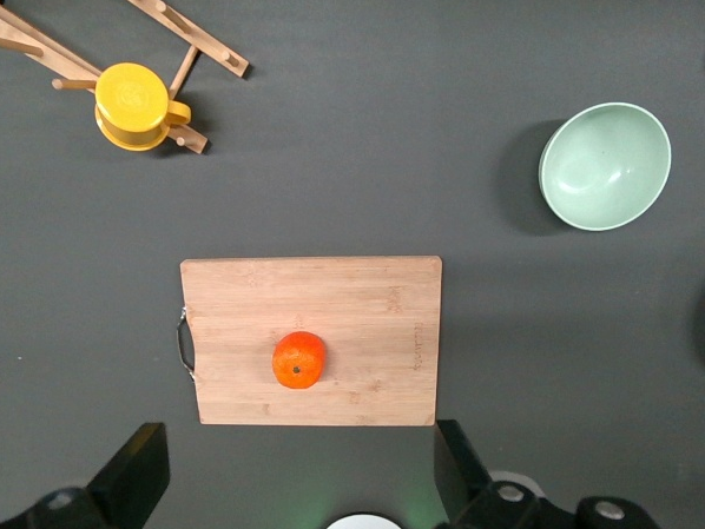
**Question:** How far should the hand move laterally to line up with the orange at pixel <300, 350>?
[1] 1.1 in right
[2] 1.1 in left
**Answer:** [2] 1.1 in left

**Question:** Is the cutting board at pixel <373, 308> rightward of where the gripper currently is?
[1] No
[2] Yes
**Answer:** [2] Yes

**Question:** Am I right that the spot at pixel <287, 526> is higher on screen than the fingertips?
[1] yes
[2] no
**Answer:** [2] no

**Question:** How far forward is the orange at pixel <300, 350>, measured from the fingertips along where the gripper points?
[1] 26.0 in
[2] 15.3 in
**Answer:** [2] 15.3 in

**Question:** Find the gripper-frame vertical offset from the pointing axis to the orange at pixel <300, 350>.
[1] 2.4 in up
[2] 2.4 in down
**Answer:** [2] 2.4 in down

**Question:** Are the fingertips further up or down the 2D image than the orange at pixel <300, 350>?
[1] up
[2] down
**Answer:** [2] down

